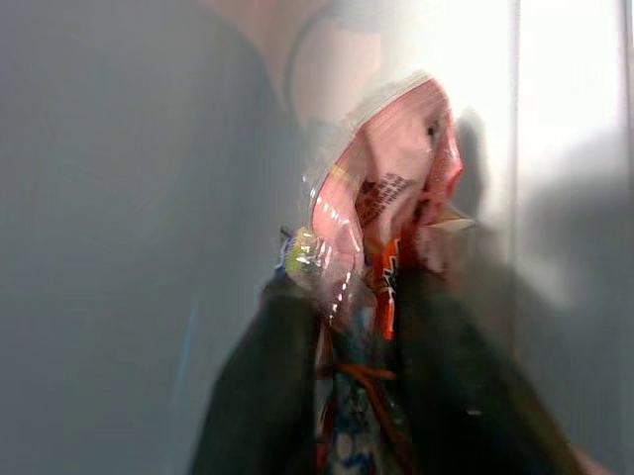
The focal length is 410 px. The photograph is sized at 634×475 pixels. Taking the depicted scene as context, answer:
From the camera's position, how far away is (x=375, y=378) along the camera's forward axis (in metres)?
0.070

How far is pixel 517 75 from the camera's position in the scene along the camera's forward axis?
121mm

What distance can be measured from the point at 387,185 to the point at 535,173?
2.07 inches

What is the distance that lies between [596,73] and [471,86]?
3.5cm

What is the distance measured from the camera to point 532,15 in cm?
12.1

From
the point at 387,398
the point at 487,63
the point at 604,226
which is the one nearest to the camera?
the point at 387,398

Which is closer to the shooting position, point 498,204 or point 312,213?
point 312,213

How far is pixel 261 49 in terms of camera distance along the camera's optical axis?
228mm

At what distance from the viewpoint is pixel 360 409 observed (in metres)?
0.070

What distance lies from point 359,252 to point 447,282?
21mm

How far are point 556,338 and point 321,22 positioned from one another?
0.178 meters

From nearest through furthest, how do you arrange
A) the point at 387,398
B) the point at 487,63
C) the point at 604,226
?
the point at 387,398, the point at 604,226, the point at 487,63

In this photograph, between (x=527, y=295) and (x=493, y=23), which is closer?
(x=527, y=295)

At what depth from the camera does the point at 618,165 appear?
0.322 ft

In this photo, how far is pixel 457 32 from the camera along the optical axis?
0.140 m

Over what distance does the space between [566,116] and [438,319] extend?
7.8 centimetres

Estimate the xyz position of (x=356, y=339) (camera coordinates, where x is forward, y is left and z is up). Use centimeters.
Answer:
(7.3, -0.6, -1.9)

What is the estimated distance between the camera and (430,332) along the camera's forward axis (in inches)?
2.59

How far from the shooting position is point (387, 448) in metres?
0.068

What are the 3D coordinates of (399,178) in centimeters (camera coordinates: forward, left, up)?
(8.4, -1.6, 1.2)

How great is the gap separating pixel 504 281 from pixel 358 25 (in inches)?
5.27

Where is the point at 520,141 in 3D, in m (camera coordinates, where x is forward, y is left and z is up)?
(0.115, -0.057, 0.028)

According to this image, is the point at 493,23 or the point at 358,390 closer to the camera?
the point at 358,390
